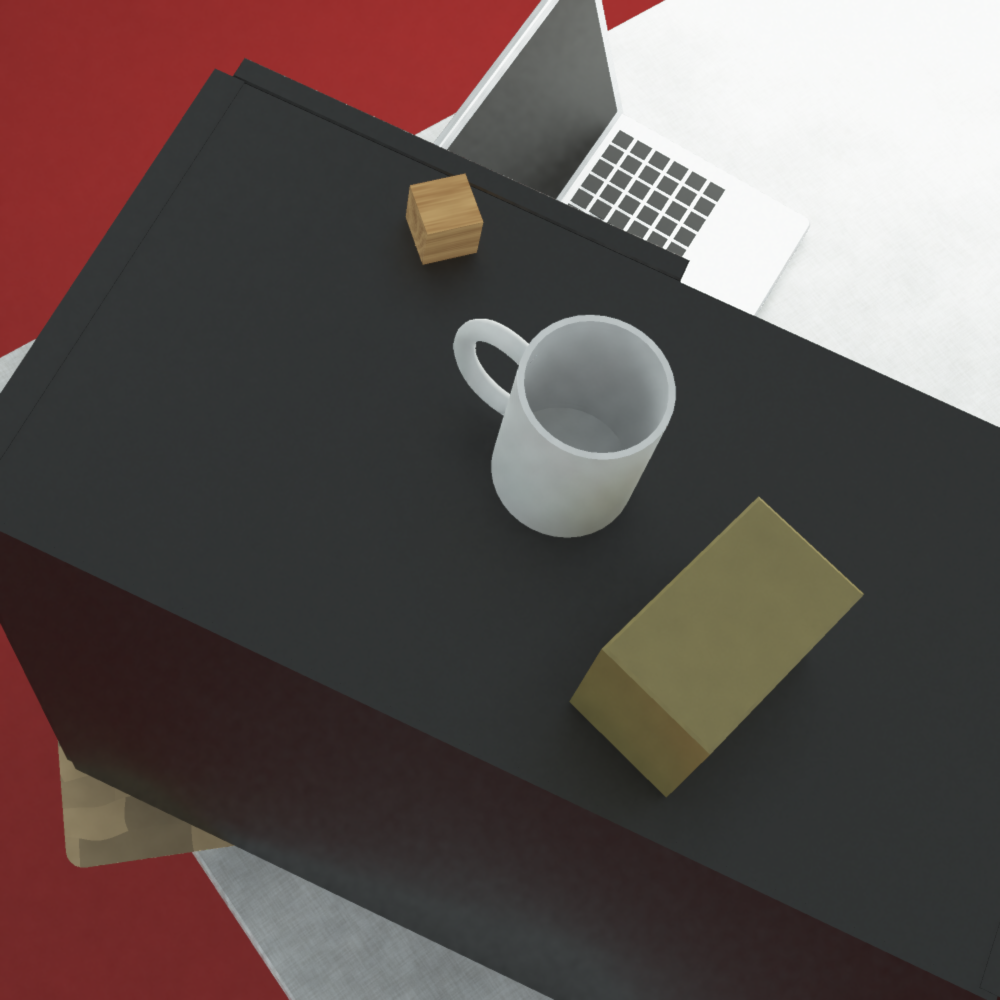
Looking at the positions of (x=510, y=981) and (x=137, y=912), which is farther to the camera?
(x=137, y=912)

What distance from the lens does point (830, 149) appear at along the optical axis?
1.526 meters

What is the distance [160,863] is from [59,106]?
1.010 metres

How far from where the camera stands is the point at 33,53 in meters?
2.198

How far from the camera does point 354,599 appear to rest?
75.4 cm

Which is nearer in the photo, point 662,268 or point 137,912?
point 662,268

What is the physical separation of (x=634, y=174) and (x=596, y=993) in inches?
28.53

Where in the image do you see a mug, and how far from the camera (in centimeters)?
[581, 406], 79.7 centimeters

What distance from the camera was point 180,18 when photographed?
2.249 meters

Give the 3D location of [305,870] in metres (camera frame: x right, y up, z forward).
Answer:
(-0.139, -0.265, 1.177)

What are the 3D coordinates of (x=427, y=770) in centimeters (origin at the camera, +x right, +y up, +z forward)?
(-3.5, -13.0, 78.9)

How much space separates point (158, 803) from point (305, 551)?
0.505 m

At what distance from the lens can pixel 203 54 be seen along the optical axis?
2.231 metres

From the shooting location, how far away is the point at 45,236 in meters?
2.095

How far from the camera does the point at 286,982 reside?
1.183 meters

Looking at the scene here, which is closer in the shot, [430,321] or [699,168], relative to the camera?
[430,321]

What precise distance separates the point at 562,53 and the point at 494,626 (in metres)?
0.746

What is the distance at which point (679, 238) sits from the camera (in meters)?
1.451
